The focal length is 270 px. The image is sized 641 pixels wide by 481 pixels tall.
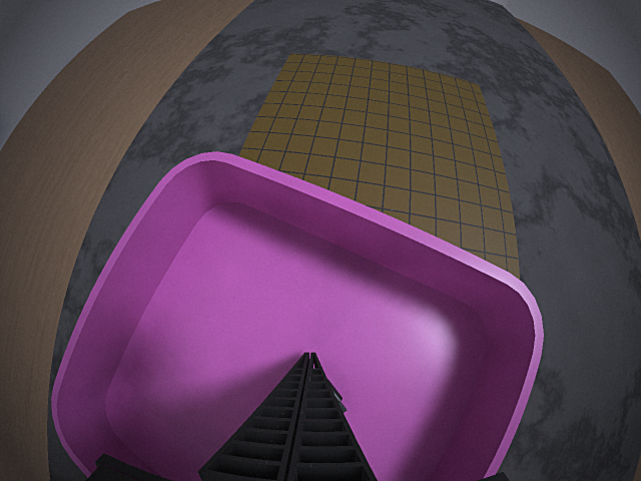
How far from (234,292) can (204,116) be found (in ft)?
0.601

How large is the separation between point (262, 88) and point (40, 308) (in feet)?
5.632

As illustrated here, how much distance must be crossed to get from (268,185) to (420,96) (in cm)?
19.8

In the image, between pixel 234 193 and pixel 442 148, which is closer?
pixel 234 193

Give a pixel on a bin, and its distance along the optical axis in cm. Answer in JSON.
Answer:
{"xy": [274, 296], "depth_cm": 16.4}

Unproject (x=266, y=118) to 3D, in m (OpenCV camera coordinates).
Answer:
(-0.049, -0.111, 0.228)

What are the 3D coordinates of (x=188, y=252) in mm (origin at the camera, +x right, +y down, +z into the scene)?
(-92, 8, 176)

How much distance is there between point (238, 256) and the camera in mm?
174

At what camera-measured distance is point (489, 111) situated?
0.778 ft

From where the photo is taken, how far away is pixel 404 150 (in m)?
0.210

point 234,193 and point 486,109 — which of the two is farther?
point 486,109

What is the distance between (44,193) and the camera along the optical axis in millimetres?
1215

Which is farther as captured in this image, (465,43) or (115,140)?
(115,140)

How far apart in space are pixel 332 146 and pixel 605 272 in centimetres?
29.6

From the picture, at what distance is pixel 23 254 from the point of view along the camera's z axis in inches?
40.85

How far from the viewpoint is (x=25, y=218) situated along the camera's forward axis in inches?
45.11

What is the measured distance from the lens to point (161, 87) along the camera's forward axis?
1514 mm

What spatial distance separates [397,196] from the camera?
19.2 cm
